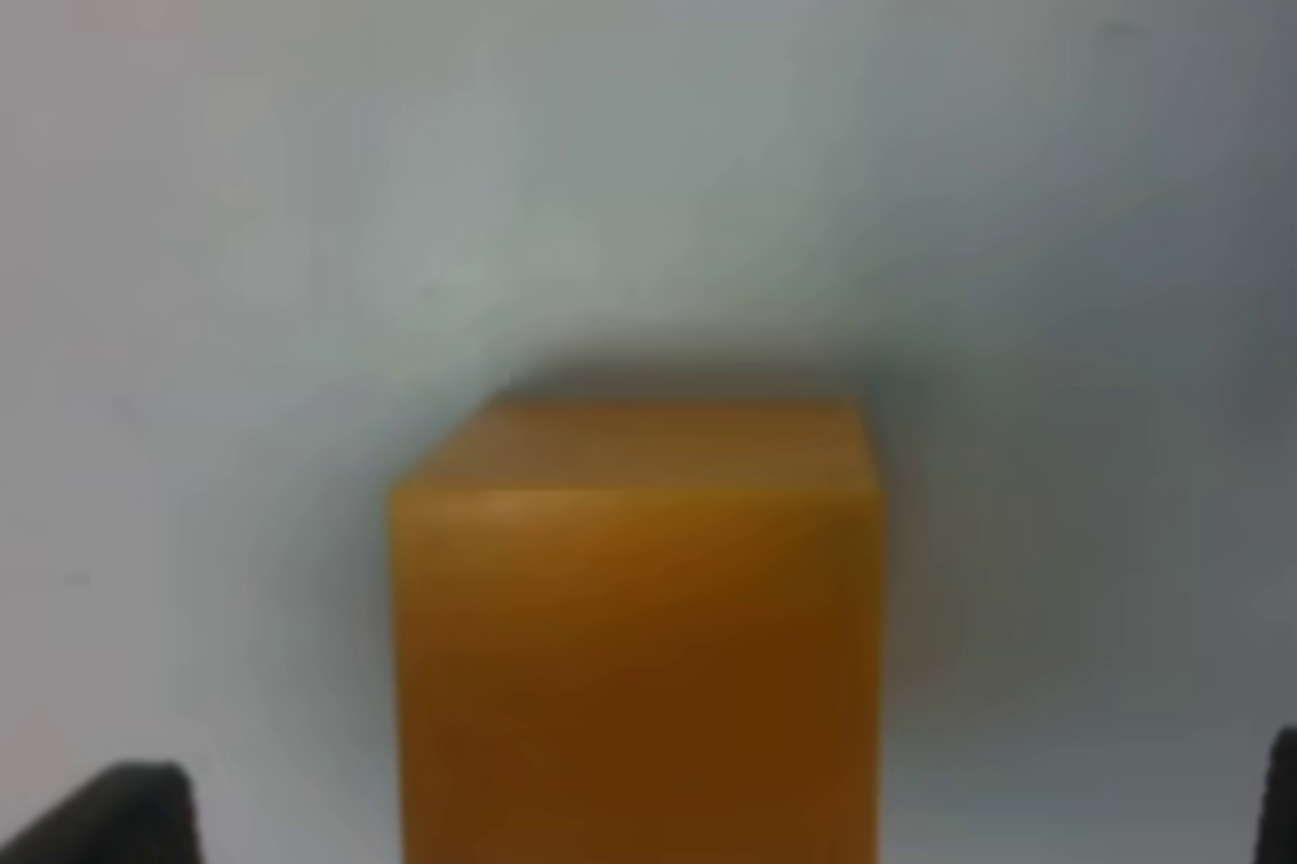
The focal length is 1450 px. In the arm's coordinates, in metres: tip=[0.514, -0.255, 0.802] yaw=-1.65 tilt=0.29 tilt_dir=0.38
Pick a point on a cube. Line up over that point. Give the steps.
Cube: at (641, 670)
Spot straight below the gripper: (696, 815)
Error right in the picture ≈ -0.004 m
Error up in the picture ≈ 0.013 m
Picture right, in the arm's axes = (cos(yaw), sin(yaw)) = (cos(-1.65), sin(-1.65)) = (-0.079, -0.997)
Picture up, in the arm's axes = (-sin(yaw), cos(yaw)) = (0.997, -0.079)
Move = error right × picture right + error up × picture up = -0.004 × (-0.079, -0.997) + 0.013 × (0.997, -0.079) = (0.013, 0.003) m
New position = tip + move = (0.514, -0.255) + (0.013, 0.003) = (0.527, -0.252) m
Distance to move = √(0.013² + 0.003²) = 0.013 m
Already lined up (within 0.02 m)? 0.013 < 0.02, so yes
